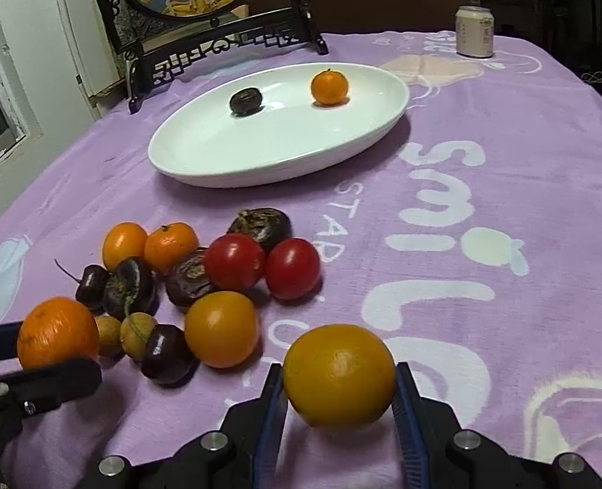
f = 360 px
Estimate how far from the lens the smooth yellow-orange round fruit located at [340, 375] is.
95 millimeters.
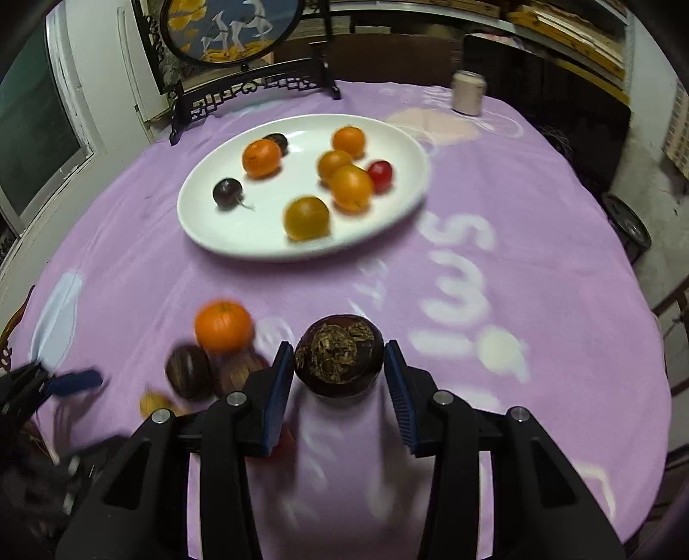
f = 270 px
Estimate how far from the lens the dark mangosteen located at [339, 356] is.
109 millimeters.
